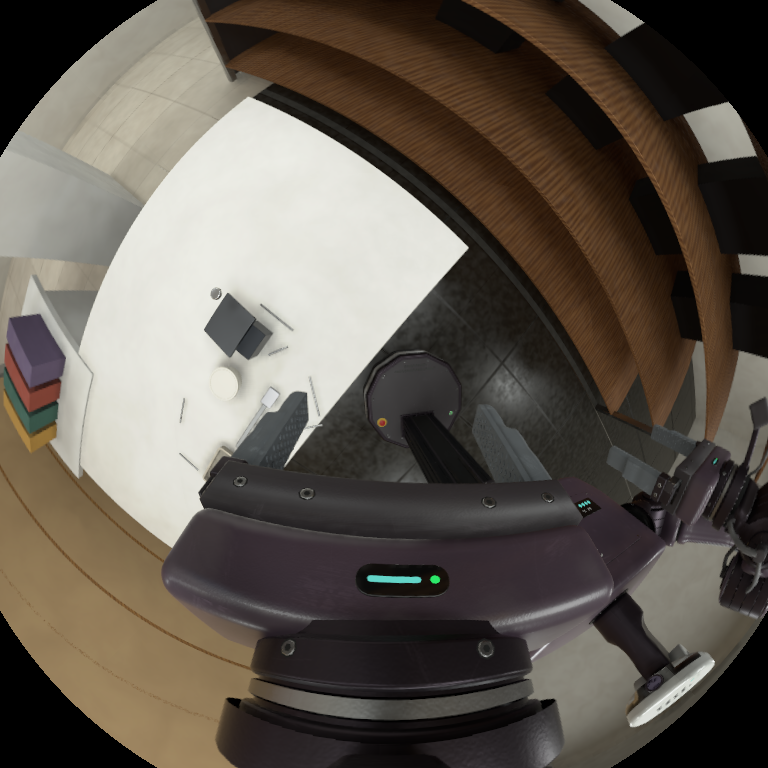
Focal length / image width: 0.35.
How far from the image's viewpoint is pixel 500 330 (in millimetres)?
1612

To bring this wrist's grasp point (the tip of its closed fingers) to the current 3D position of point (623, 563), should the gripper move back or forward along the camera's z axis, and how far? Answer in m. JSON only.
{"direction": "forward", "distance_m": 0.042}

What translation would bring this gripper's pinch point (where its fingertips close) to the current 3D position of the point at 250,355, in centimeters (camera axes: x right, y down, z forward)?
(-33.9, -8.9, 45.1)

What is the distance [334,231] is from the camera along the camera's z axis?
25.27 inches

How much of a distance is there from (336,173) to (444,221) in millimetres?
1014

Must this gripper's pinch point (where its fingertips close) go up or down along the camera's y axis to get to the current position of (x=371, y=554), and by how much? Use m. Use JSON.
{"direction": "down", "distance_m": 0.019}

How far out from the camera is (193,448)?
723 mm

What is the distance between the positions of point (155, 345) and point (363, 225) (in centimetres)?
73.4

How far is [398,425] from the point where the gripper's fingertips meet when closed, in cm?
123.0

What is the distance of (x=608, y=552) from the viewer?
23.4 cm

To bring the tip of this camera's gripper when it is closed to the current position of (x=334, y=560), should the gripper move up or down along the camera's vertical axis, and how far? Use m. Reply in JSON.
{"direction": "down", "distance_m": 0.020}

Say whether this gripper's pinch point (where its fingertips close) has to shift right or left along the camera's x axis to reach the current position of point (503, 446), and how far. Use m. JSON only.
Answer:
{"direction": "right", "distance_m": 0.052}

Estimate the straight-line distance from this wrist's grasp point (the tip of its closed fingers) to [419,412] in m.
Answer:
1.229

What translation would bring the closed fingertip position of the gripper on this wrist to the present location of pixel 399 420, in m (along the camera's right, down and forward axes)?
(0.074, 0.170, 1.206)

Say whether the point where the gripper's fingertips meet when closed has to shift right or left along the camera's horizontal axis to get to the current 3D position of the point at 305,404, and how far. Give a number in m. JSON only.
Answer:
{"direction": "left", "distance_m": 0.052}

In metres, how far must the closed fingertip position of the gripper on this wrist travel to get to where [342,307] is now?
0.592

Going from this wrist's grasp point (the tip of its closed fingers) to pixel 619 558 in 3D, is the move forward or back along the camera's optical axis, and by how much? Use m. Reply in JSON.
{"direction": "forward", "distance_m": 0.053}

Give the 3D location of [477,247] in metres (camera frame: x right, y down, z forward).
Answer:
(0.582, -0.850, 1.457)

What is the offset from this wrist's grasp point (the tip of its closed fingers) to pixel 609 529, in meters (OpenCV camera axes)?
(0.351, 0.212, 0.110)

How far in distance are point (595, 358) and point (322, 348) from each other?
6.294ft
